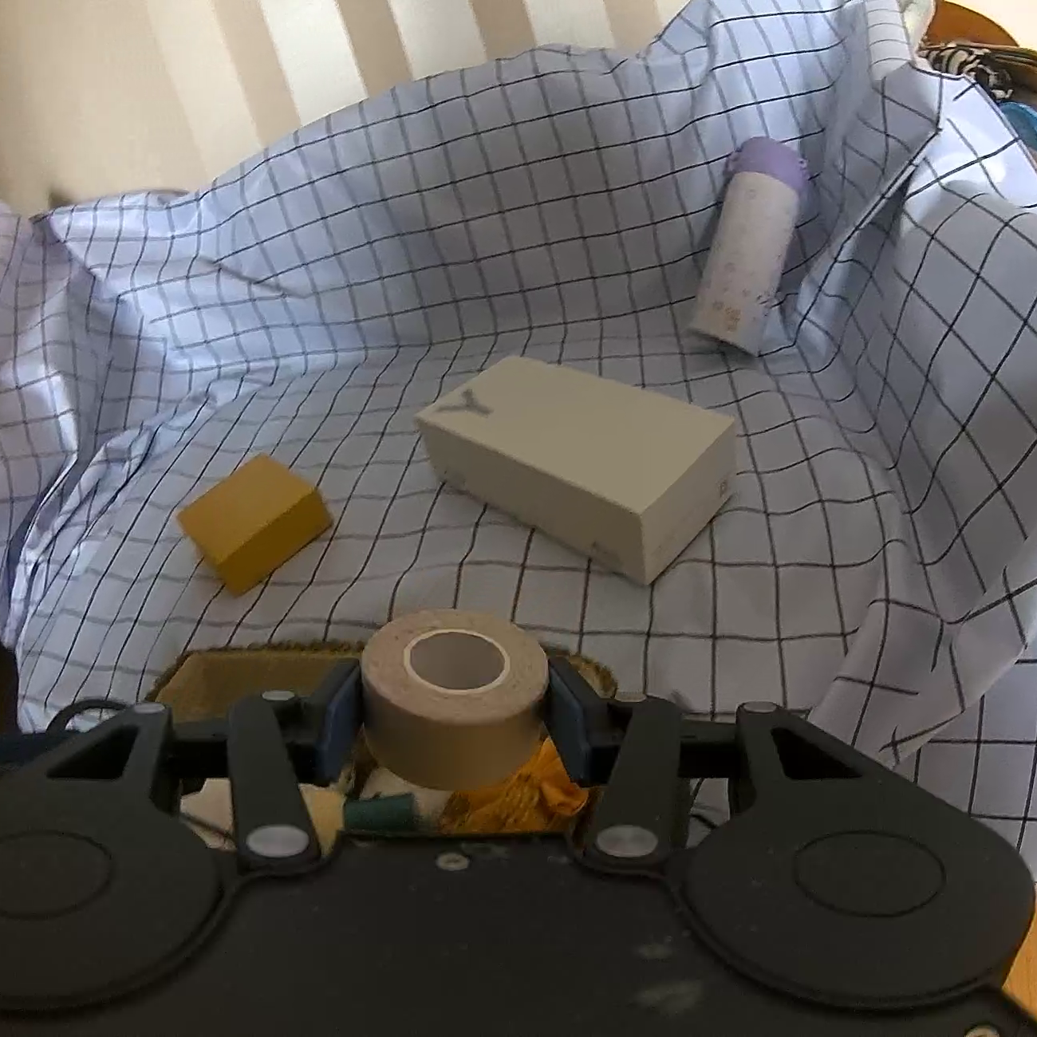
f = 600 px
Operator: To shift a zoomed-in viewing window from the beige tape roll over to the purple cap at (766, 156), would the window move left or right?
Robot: right
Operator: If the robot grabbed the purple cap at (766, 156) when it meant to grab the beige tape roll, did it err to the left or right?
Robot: right
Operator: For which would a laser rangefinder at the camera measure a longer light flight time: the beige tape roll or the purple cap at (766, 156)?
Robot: the purple cap
